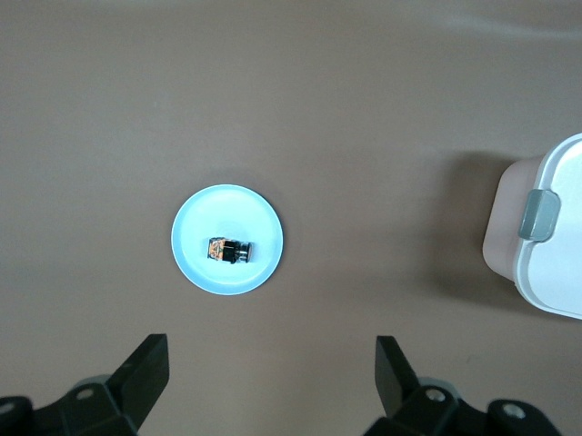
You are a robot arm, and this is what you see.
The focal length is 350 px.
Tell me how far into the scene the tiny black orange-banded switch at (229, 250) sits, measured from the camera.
22.6 inches
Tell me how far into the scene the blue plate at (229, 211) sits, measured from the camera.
23.4 inches
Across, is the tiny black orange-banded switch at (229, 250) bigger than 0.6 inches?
yes
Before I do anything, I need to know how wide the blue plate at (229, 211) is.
7.3 inches
